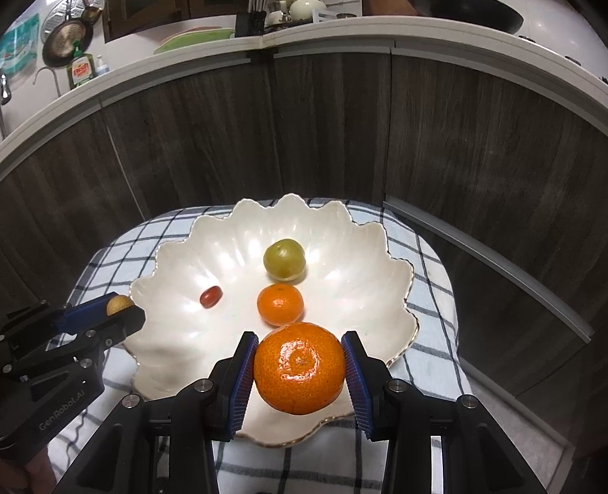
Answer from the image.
**Question:** Is the camera more than 14 cm away from point [289, 332]? Return JSON.
**Answer:** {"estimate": false}

**Question:** Checking: how far is point [99, 264] from my camera right now? [centimetres] Return JSON.
**Answer:** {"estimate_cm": 35.1}

**Question:** Point [391, 249] — depth? [centimetres] Return JSON.
**Answer:** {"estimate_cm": 32.8}

**Question:** Let me know the depth of point [191, 351]. [centimetres] Return JSON.
**Answer:** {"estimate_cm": 22.8}

